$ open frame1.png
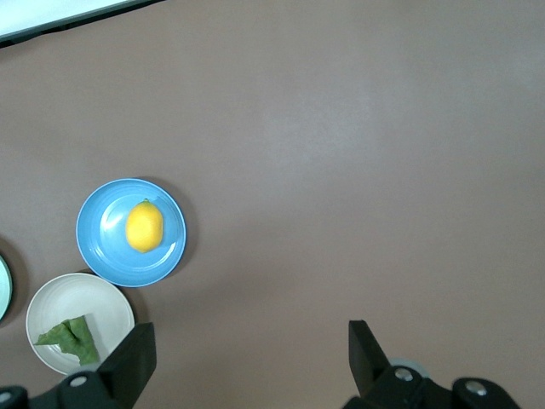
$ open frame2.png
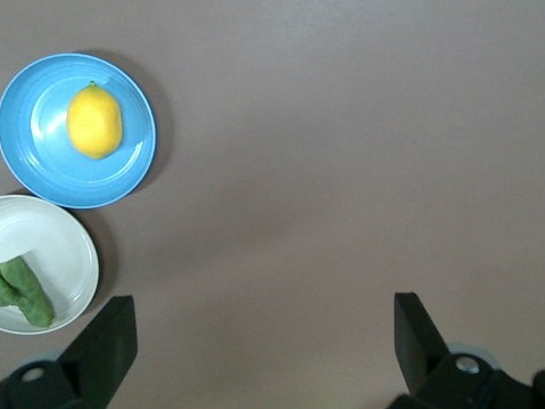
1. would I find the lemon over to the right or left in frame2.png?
left
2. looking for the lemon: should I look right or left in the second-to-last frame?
left
